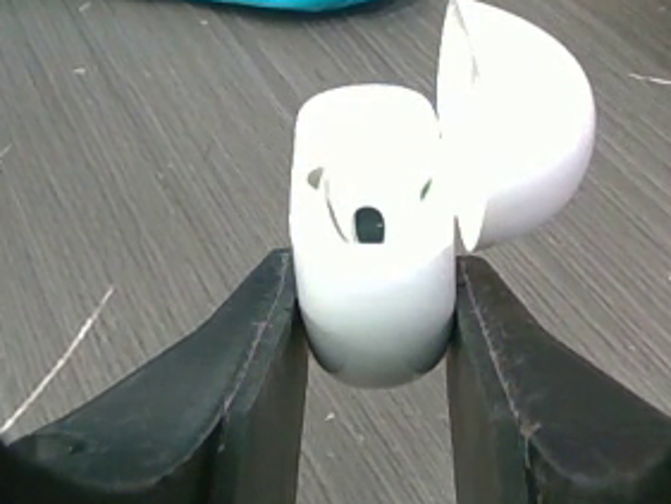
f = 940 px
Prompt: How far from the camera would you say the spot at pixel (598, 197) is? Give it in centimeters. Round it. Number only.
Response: 36

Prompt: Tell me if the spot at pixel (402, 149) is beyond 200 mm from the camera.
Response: no

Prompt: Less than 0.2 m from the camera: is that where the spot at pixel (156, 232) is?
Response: no

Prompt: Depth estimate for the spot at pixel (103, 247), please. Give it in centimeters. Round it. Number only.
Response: 37

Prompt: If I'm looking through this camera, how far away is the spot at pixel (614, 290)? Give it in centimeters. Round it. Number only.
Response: 33

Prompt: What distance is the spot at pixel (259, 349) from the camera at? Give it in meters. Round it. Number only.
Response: 0.10

